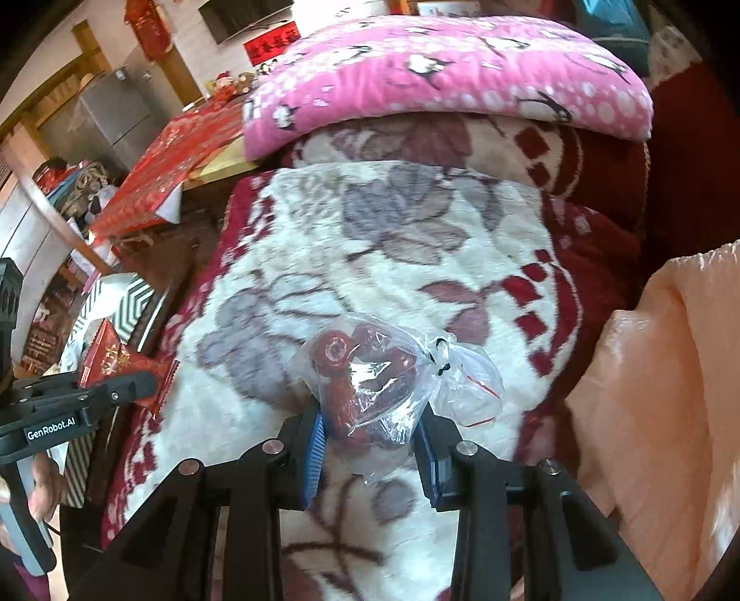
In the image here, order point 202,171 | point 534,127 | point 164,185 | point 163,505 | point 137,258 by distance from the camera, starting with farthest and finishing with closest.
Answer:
point 164,185, point 202,171, point 137,258, point 534,127, point 163,505

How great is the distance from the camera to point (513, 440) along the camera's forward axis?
0.14 meters

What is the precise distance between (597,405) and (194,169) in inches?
29.48

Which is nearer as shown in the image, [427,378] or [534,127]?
[427,378]

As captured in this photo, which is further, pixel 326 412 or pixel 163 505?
pixel 326 412

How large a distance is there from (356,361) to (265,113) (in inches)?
14.67

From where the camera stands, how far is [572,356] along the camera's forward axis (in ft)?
0.55

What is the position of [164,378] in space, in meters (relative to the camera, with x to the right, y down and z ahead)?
(-0.148, 0.044, 0.168)

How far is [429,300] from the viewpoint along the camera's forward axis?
20.8 centimetres

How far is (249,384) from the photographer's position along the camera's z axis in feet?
0.61

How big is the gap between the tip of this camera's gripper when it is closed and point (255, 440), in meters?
0.10

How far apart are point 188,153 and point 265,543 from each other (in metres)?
0.99

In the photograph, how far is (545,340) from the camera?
0.583 ft

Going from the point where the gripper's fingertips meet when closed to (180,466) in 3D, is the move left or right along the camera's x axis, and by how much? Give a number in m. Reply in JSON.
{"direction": "left", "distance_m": 0.056}

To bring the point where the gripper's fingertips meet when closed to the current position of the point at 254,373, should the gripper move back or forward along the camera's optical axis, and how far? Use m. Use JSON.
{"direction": "forward", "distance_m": 0.057}

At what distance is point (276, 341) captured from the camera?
20.4 centimetres

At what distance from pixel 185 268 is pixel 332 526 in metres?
0.34

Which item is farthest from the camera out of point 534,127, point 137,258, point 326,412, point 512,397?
point 137,258

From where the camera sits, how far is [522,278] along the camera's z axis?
0.21 metres

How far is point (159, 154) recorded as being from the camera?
1038 millimetres

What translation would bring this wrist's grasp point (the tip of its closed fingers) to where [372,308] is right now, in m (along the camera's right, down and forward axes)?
(0.004, -0.044, 0.081)

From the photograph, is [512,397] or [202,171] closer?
[512,397]

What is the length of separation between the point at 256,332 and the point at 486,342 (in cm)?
17.4

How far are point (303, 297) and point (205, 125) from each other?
1284mm

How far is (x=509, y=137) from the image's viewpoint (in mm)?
215

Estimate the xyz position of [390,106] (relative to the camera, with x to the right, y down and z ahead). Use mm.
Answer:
(25, -211, 223)

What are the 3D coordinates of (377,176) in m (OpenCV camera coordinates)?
(0.012, -0.144, 0.262)
